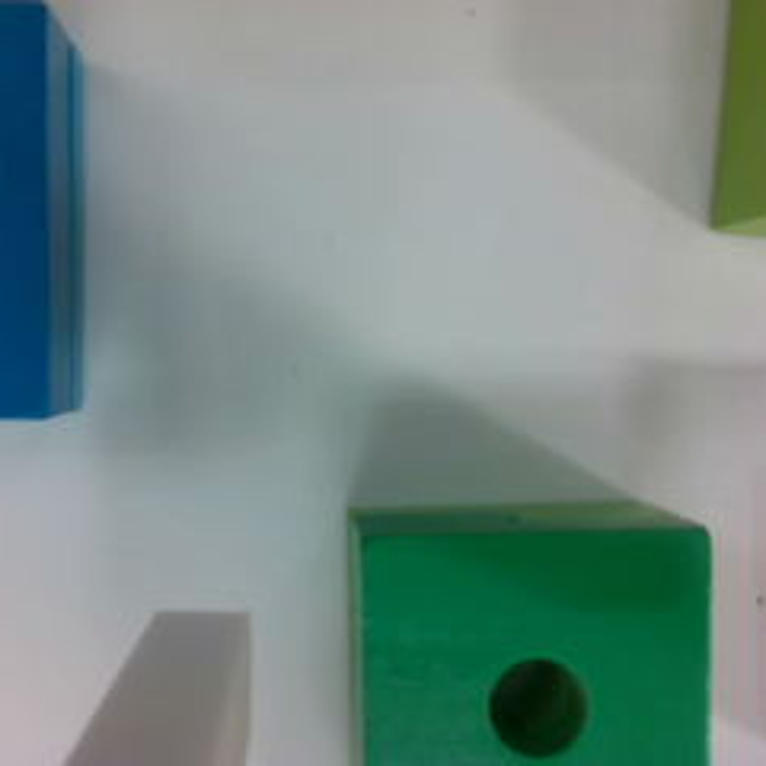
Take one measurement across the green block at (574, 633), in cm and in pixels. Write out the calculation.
Physical size ≈ 6.0 cm
Opposite edges: (352, 633), (710, 633)
Size in pixels = 710 − 352 = 358 px
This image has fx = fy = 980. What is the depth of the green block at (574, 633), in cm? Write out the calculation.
Depth = focal length × physical size / size in pixels = 980 × 6.0 / 358 = 16.4 cm
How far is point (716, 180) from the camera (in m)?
0.193
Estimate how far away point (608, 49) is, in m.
0.192
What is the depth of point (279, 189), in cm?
19.2
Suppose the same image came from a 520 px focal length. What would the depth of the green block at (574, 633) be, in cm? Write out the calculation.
Depth = focal length × physical size / size in pixels = 520 × 6.0 / 358 = 8.7 cm
